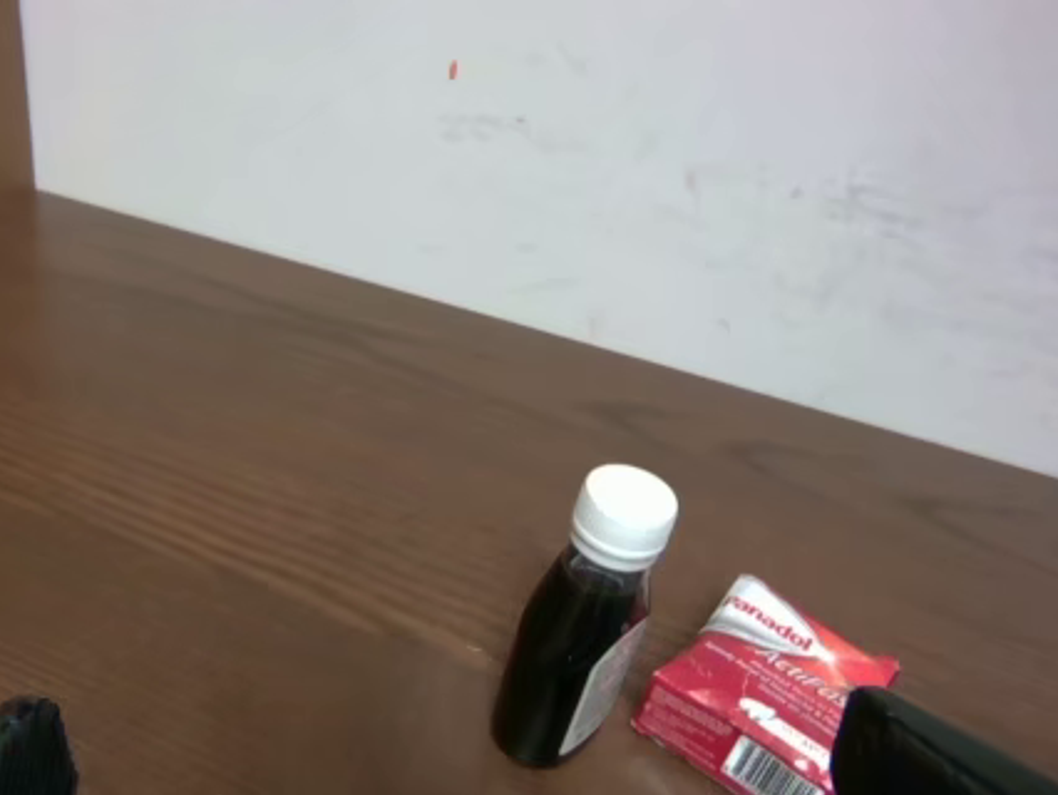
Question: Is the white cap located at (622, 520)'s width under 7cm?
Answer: yep

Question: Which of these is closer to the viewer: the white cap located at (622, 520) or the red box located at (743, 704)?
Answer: the white cap

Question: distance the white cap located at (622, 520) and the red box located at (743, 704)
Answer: 0.100m

